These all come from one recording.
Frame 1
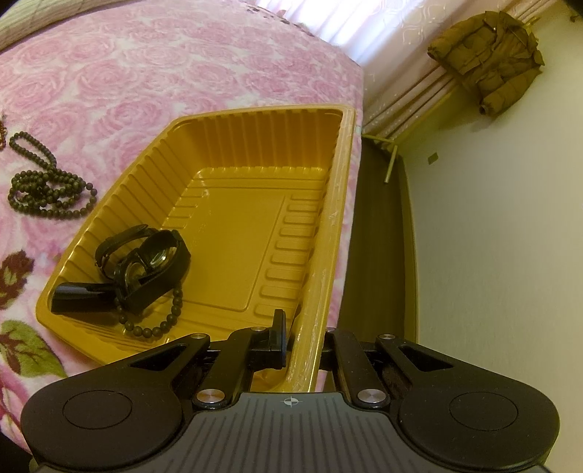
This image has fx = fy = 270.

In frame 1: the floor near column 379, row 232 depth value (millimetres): 1510
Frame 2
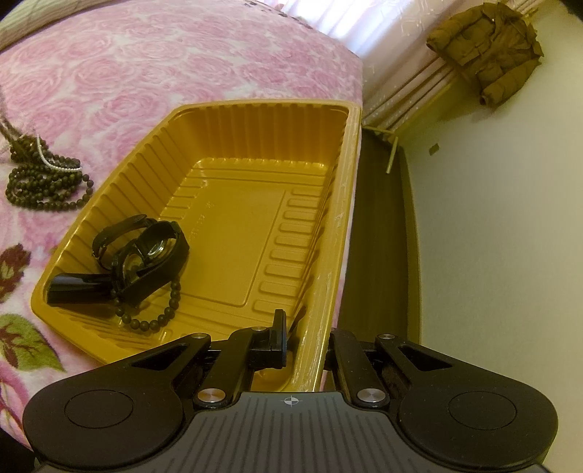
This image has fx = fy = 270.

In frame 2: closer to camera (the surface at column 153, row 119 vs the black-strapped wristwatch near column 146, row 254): black-strapped wristwatch near column 146, row 254
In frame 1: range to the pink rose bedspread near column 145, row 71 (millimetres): 371
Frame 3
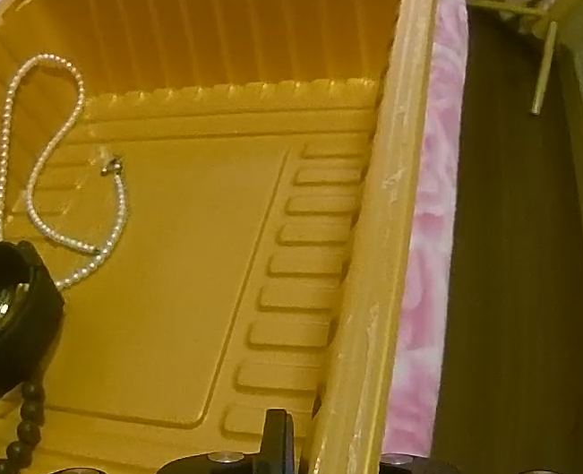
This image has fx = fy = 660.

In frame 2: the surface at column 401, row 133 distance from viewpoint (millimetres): 1813
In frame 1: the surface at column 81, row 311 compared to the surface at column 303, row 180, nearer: surface at column 81, row 311
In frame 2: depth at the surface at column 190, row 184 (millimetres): 274
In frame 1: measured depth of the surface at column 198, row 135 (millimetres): 287
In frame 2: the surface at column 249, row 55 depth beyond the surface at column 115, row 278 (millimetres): 349
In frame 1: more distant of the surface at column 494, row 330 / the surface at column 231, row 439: surface at column 494, row 330
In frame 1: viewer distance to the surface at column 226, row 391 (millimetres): 54
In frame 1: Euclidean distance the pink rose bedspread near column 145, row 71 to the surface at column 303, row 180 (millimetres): 373
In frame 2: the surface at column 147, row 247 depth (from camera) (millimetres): 206
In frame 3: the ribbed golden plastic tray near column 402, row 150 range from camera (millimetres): 164
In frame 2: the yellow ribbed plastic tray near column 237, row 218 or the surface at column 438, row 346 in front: yellow ribbed plastic tray near column 237, row 218
